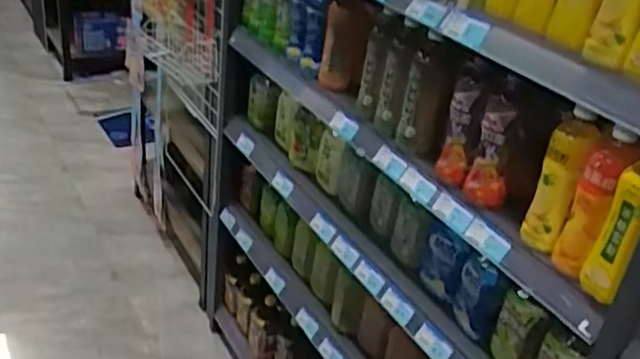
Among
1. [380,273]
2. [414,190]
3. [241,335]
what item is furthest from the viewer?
[241,335]

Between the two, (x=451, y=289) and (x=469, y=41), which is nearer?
(x=469, y=41)

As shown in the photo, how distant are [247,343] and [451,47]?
1.29 m

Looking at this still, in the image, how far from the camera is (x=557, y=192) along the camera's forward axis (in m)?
0.93

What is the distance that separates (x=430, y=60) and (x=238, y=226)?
0.95 m

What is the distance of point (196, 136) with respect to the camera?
223.7 cm

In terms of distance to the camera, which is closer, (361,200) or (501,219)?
(501,219)

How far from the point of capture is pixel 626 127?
2.827 feet

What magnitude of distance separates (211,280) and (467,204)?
1388 mm

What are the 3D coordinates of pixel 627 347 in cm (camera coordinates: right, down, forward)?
(38.7, 21.1, 84.6)

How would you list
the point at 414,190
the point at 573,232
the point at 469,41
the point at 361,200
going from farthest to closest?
the point at 361,200 → the point at 414,190 → the point at 469,41 → the point at 573,232

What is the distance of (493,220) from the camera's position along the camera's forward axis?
1.06 m

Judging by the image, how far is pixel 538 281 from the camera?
100.3 centimetres

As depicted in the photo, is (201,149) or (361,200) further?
(201,149)

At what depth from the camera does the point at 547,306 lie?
998 millimetres

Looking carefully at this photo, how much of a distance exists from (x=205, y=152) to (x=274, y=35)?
549mm

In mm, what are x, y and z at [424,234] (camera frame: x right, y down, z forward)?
(201, 106, 1297)

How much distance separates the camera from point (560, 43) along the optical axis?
928mm

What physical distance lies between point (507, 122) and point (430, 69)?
221mm

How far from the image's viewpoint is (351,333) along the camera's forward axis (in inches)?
61.54

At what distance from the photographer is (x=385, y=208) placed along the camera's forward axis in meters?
1.39

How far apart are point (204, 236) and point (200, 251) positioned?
5.8 centimetres

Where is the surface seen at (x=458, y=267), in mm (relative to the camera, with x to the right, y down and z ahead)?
(249, 159, 1204)
